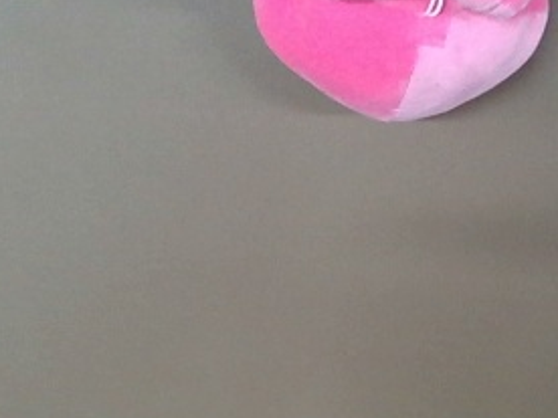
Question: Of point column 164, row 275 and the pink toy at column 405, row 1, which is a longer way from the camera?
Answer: Point column 164, row 275, by depth.

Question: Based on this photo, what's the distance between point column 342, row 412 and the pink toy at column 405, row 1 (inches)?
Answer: Somewhere around 14.7 in.

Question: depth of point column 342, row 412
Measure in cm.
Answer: Maybe 65.8 cm.

